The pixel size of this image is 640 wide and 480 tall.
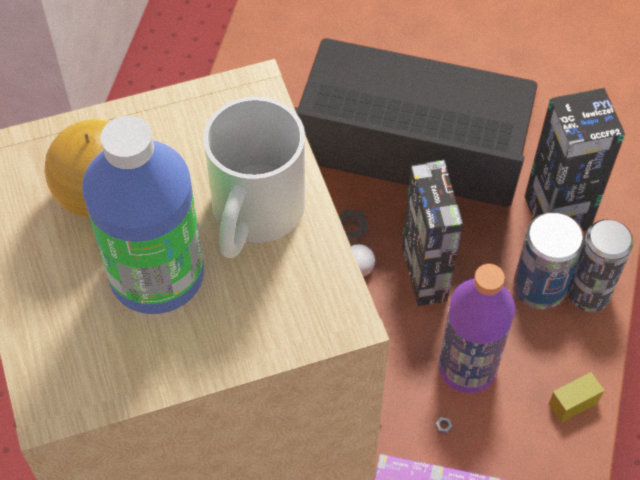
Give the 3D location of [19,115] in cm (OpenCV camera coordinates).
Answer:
(-63.5, -26.3, 259.2)

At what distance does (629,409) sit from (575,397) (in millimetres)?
1016

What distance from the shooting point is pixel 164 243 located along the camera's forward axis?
778 millimetres

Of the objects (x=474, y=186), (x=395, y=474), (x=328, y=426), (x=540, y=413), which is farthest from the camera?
(x=474, y=186)

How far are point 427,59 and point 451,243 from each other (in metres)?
0.39

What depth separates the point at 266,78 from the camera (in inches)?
37.71

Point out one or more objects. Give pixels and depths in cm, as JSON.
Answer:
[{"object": "bottle", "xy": [144, 218], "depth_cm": 75.2}]

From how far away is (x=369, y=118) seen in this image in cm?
162.5

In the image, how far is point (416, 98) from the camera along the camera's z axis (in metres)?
1.64

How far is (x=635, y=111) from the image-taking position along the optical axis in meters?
1.65

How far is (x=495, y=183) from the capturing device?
1.48 metres

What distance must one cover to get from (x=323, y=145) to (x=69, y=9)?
3.507 feet

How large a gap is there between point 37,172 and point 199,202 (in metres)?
0.12

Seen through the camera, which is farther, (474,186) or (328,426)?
(474,186)

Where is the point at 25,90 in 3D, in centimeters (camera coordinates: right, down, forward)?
(-60.2, -30.5, 250.7)

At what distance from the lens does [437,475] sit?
1.33 meters

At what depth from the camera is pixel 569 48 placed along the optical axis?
170.6cm

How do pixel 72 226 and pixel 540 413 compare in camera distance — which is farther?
pixel 540 413
